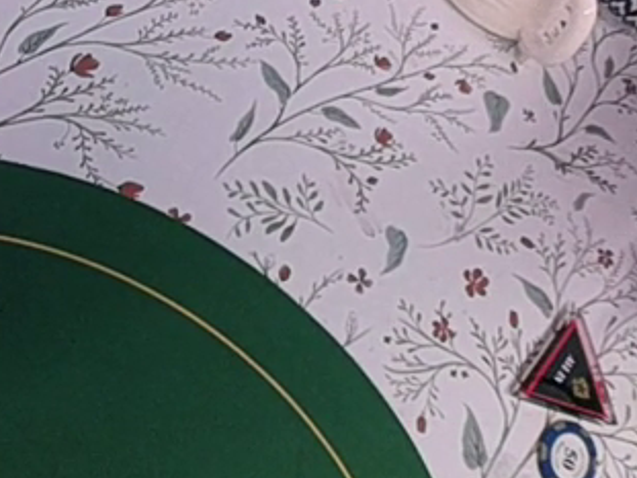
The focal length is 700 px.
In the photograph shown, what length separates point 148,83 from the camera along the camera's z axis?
1.121 feet

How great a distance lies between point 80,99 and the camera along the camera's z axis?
324 millimetres

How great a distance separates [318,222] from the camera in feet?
1.130

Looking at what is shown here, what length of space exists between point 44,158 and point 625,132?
0.386m

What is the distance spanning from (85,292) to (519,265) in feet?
0.759

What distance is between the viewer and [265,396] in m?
0.298

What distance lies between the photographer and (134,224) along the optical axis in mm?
307

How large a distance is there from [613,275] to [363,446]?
20.1 centimetres

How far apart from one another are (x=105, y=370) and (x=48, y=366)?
2.4 centimetres

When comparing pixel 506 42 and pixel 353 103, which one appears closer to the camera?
pixel 353 103

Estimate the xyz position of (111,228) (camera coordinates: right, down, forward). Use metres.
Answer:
(-0.092, -0.004, 0.302)

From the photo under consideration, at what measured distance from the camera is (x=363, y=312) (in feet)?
1.094

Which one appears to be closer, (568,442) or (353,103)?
(568,442)

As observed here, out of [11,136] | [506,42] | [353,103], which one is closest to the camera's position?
[11,136]

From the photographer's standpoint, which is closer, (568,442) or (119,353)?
(119,353)

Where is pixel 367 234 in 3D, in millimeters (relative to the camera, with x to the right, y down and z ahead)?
(25, -2, 352)

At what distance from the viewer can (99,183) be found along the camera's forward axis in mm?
311

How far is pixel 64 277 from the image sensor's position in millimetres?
286

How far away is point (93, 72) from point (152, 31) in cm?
4.4

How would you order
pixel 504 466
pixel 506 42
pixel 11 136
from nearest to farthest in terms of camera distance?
1. pixel 11 136
2. pixel 504 466
3. pixel 506 42

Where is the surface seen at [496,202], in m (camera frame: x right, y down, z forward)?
(0.102, -0.020, 0.392)

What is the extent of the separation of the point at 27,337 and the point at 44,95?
122 mm

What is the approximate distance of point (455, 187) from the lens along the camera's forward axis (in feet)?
1.263
